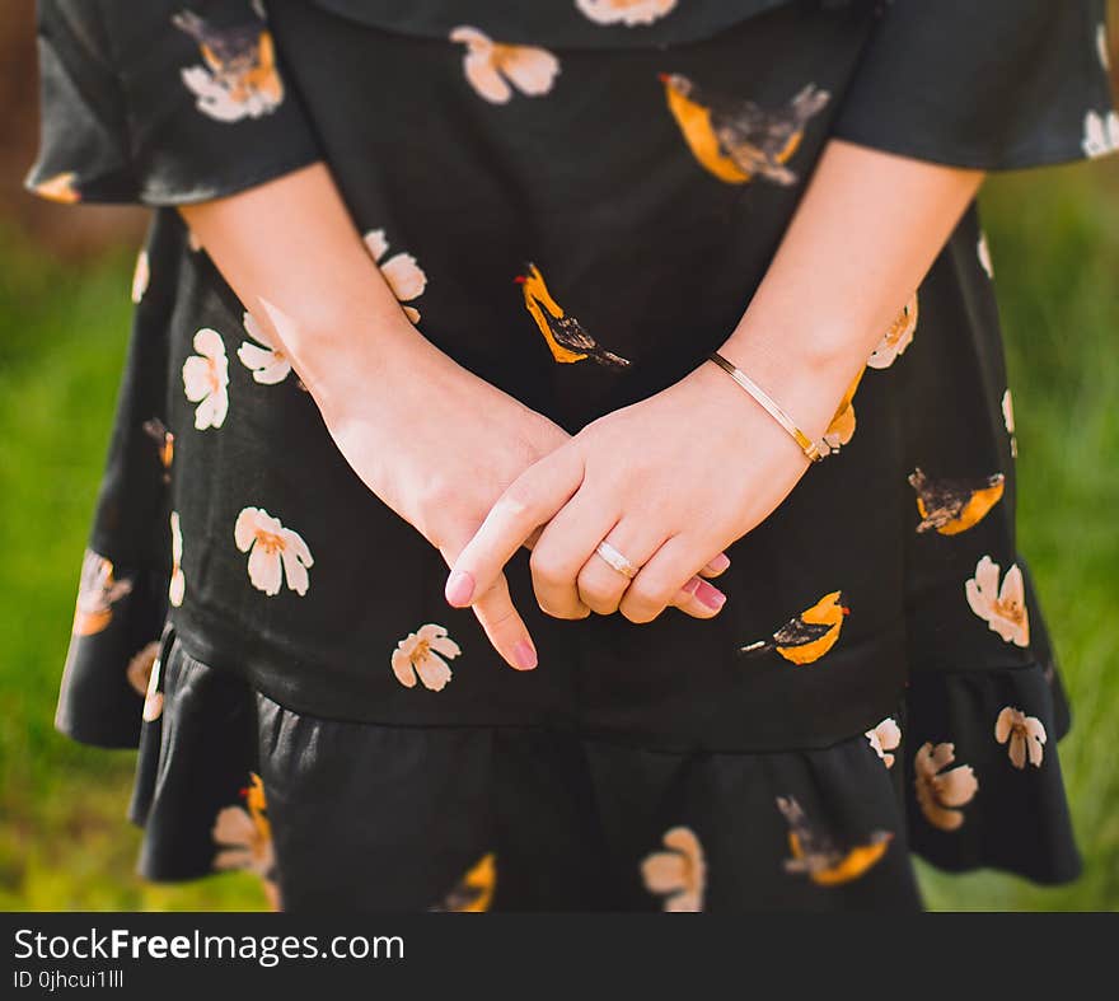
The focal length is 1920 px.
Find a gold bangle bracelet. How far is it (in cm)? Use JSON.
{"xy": [772, 408], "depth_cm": 80.4}
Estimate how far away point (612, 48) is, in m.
0.781
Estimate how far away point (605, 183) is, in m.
0.802
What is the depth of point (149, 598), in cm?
101.1
